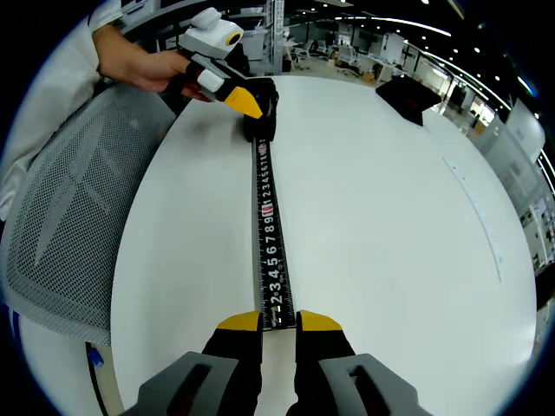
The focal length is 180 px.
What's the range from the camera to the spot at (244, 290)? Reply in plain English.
Seen from the camera, the spot at (244, 290) lies at a depth of 14.0 cm.
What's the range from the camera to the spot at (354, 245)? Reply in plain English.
Seen from the camera, the spot at (354, 245) lies at a depth of 16.4 cm.
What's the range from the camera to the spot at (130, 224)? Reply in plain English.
Seen from the camera, the spot at (130, 224) lies at a depth of 16.6 cm.
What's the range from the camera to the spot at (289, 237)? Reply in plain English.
Seen from the camera, the spot at (289, 237) lies at a depth of 16.7 cm.
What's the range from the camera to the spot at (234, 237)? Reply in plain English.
Seen from the camera, the spot at (234, 237) lies at a depth of 16.5 cm.
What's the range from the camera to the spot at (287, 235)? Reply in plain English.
Seen from the camera, the spot at (287, 235) lies at a depth of 16.8 cm.
